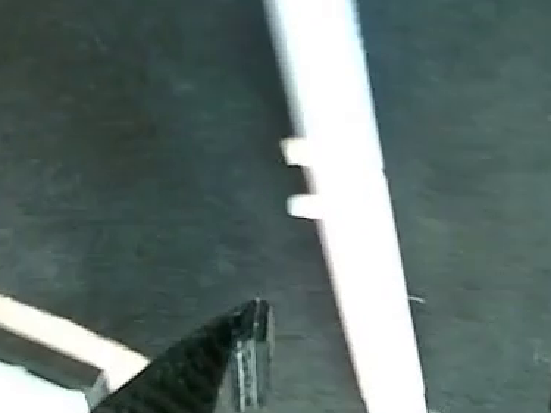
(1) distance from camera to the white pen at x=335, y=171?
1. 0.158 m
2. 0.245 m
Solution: 1. 0.158 m
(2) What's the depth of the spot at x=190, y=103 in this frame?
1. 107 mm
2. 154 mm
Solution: 2. 154 mm
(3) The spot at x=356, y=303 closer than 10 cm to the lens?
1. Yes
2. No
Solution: 2. No
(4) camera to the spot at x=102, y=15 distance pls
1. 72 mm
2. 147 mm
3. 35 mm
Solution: 2. 147 mm
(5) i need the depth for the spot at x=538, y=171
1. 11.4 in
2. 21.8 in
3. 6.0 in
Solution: 3. 6.0 in
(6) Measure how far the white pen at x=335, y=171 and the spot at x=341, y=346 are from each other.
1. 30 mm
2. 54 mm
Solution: 2. 54 mm
